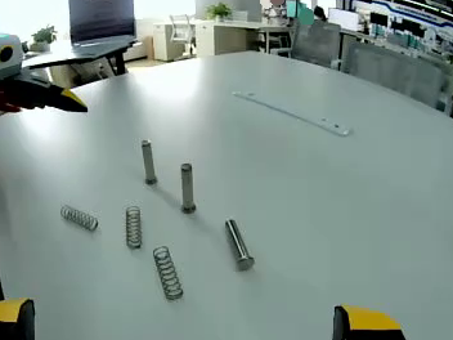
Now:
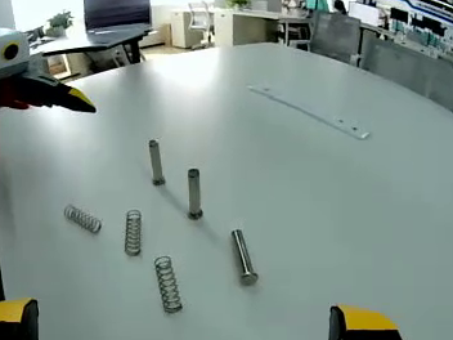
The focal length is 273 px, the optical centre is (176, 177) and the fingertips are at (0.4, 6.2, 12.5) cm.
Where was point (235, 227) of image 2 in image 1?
[228, 218]
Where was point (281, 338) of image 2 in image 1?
[281, 319]
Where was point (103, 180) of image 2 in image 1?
[97, 181]
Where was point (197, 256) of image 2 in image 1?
[193, 247]
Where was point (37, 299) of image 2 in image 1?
[34, 299]
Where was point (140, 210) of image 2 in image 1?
[139, 205]
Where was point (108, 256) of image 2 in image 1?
[106, 252]
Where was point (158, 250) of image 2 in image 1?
[156, 242]
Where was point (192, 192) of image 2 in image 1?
[185, 187]
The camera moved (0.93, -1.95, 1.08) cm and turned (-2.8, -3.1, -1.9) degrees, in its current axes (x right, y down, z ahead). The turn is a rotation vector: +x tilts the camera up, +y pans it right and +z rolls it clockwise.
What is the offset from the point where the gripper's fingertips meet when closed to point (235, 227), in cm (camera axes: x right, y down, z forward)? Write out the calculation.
In image 1: (228, 218)
Lens distortion: small
Without the rotation = (228, 218) rotated by (2.8, 3.1, 1.9) degrees = (242, 207)
Disparity in y = 207 - 227 = -20 px
Pixels from centre = 207 - 177 = 30 px
Depth = (focal length * move down - pixels from centre * move ahead) / disparity = (273 * (-1.95) - 30 * 1.08) / (-20) = (-532.35 - 32.4) / (-20) = -564.75 / (-20) = 28.2 cm
Right of the camera: about 6.2 cm
Down from the camera: about 5.3 cm
Offset = (right, down, depth) - fingertips = (6.2, 5.3, 28.2) - (0.4, 6.2, 12.5) = (5.8, -0.9, 15.7) cm
Between the fingers? no
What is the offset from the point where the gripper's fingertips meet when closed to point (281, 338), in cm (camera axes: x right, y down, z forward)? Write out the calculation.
In image 1: (281, 319)
Lens distortion: too large to triangulate
Estimated depth: about 18.0 cm
Right of the camera: about 8.4 cm
Down from the camera: about 12.9 cm
Offset = (right, down, depth) - fingertips = (8.4, 12.9, 18.0) - (0.4, 6.2, 12.5) = (8.0, 6.7, 5.5) cm
Between the fingers? no
